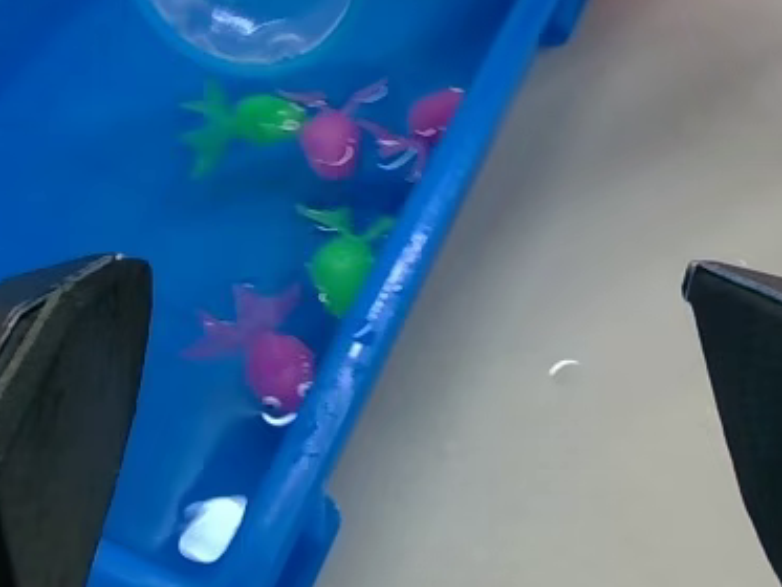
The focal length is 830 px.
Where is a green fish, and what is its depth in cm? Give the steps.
Position in the image: (263, 118)
Edges: (183, 137), (279, 97)
Span in pixels = √((279 - 183)² + (137 - 97)²) = 104 px
Real span ≈ 3.1 cm
Distance from the camera = focal length × real span / span in pixels = 830 × 3.1 / 104 = 24.7 cm
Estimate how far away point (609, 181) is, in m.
0.258
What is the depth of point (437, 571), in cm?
19.2
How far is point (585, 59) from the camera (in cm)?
28.7
